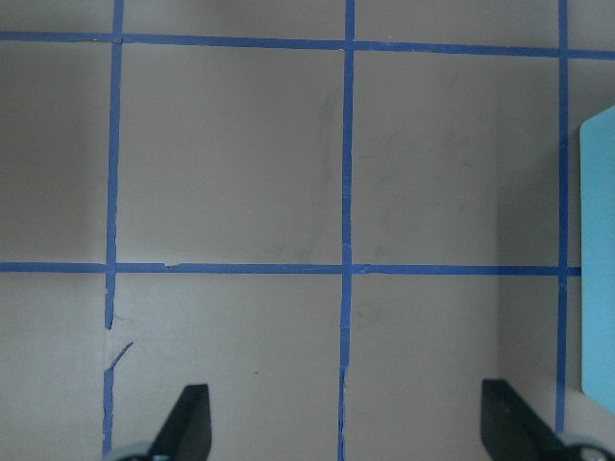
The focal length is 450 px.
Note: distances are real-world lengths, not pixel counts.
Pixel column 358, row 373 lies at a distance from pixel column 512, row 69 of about 37 cm.
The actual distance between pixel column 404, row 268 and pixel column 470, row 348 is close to 11 cm.
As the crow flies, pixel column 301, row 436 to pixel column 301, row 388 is 5 cm.
